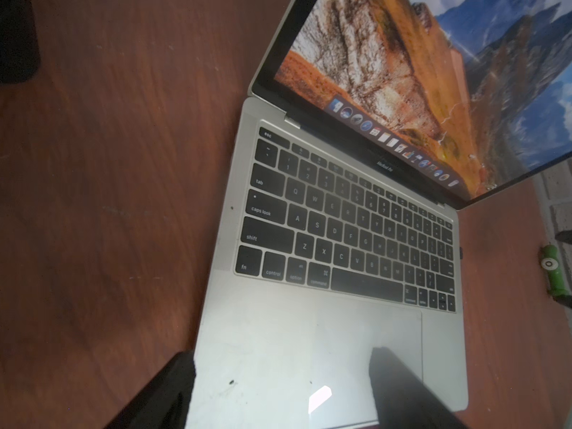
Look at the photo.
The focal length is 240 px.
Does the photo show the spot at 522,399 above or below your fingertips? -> Below
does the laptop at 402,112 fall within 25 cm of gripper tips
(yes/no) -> Yes
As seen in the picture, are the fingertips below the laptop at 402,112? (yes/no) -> Yes
